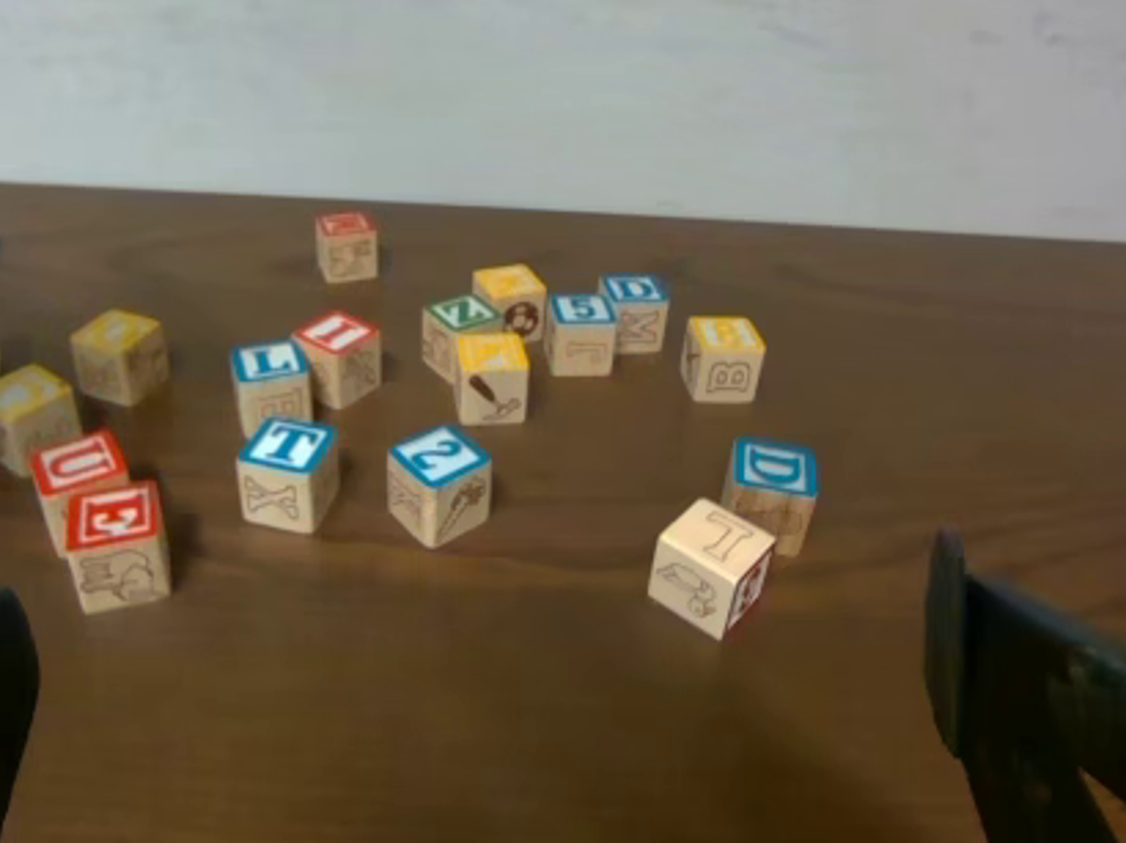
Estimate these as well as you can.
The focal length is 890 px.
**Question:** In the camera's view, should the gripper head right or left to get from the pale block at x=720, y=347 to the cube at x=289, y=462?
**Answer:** left

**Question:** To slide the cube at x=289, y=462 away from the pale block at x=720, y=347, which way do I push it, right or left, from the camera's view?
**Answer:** left

